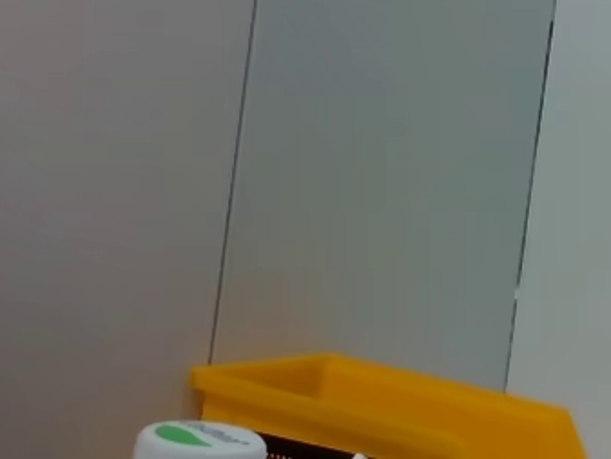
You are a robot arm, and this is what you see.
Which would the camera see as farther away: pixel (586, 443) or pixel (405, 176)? pixel (586, 443)
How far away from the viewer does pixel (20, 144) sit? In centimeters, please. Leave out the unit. 53.3
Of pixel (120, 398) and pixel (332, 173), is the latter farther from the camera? yes
